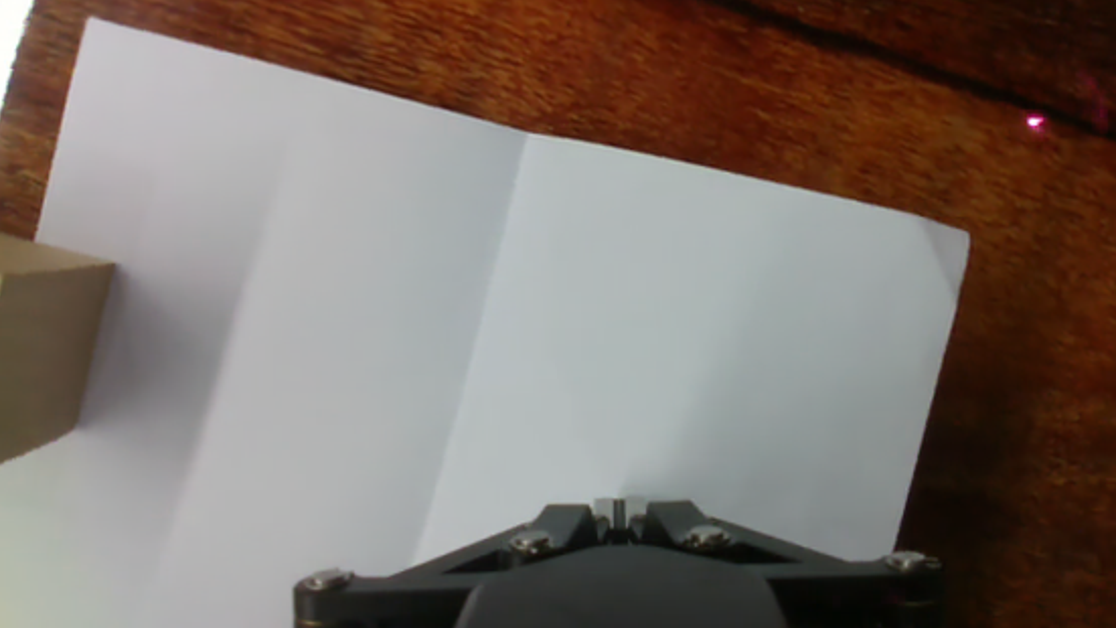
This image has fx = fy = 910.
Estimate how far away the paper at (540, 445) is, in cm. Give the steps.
Actual size ≈ 27.4 cm
Endpoints: (101, 341), (895, 529)
Size in the image = sqrt((895 - 101)^2 + (529 - 341)^2) = 816 px
Depth = focal length * actual size / size in the image = 910 * 27.4 / 816 = 30.6 cm
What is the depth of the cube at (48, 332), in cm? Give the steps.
Actual size ≈ 6.2 cm
Endpoints: (48, 246), (48, 442)
Size in the image = 442 - 246 = 196 px
Depth = focal length * actual size / size in the image = 910 * 6.2 / 196 = 28.8 cm
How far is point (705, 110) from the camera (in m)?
0.307
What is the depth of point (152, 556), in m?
0.308
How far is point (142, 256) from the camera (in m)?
0.305
